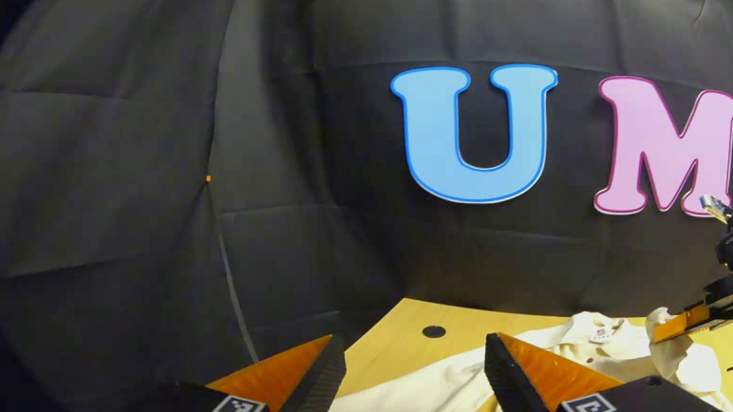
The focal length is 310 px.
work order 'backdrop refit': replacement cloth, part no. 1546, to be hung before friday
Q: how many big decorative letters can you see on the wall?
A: there are two big letters.
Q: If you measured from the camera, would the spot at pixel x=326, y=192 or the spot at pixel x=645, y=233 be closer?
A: spot at pixel x=645, y=233
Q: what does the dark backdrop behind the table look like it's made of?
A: it looks like black fabric, with creases and folds in it.
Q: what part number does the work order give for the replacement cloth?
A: the part number for the replacement cloth is 1546.
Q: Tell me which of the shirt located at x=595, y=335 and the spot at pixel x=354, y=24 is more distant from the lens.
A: spot at pixel x=354, y=24
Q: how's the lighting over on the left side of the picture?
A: pretty dim and shadowy
